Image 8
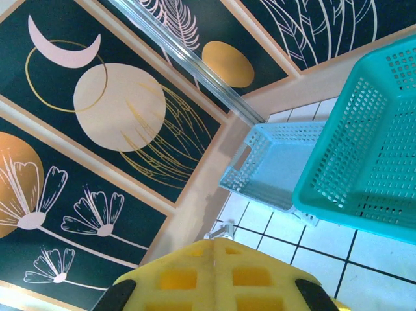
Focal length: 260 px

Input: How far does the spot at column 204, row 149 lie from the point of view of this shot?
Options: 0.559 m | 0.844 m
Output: 0.844 m
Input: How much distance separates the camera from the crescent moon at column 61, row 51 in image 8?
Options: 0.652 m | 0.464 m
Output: 0.652 m
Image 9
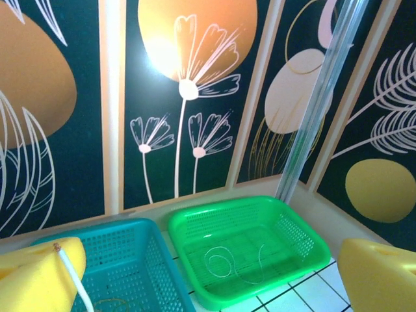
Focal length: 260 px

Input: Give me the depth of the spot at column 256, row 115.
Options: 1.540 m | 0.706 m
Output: 0.706 m
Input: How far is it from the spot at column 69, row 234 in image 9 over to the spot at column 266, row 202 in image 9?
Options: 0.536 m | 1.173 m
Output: 0.536 m
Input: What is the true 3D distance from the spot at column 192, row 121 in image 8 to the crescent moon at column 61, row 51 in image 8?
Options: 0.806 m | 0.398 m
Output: 0.398 m
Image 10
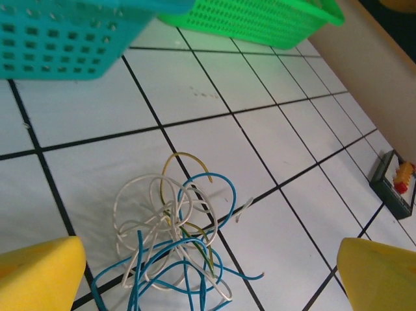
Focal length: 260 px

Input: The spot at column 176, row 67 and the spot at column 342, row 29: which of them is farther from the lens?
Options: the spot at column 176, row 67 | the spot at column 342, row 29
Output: the spot at column 342, row 29
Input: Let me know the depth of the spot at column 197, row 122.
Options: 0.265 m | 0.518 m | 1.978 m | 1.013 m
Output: 0.265 m
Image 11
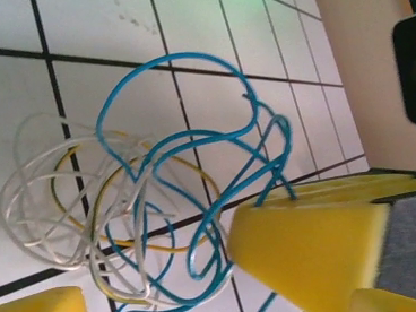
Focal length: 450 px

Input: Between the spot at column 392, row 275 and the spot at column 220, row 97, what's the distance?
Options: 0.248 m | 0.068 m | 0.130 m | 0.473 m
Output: 0.248 m
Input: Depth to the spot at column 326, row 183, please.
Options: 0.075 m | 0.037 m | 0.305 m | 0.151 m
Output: 0.151 m
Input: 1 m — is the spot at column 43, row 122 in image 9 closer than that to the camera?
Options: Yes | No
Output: Yes
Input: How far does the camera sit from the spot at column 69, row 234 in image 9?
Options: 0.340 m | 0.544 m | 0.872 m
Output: 0.544 m
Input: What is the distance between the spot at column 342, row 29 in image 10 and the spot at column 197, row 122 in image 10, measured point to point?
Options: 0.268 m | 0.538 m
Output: 0.538 m
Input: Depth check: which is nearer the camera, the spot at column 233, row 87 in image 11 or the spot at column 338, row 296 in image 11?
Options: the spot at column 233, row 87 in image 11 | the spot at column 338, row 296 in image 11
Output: the spot at column 338, row 296 in image 11
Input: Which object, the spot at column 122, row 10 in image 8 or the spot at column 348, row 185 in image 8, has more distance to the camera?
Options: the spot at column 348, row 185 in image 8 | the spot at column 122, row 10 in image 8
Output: the spot at column 122, row 10 in image 8
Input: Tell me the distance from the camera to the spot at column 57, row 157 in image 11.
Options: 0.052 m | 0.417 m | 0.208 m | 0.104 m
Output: 0.208 m
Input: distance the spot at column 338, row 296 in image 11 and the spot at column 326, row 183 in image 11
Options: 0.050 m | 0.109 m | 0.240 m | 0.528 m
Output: 0.050 m
